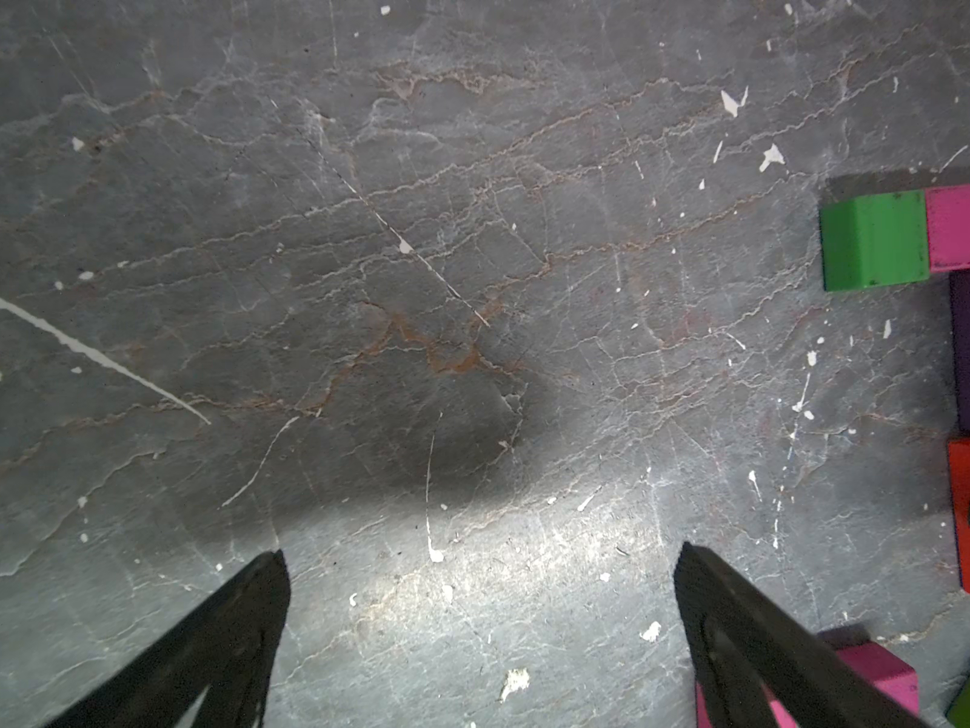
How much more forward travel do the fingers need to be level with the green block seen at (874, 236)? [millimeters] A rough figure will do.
81
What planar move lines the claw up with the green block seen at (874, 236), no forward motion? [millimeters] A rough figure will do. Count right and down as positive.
(137, -56)
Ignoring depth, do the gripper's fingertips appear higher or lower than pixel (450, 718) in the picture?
higher
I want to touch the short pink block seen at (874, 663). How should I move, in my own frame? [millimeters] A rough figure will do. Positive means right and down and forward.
(147, 80, 24)
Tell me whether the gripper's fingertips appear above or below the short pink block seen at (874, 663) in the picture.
above
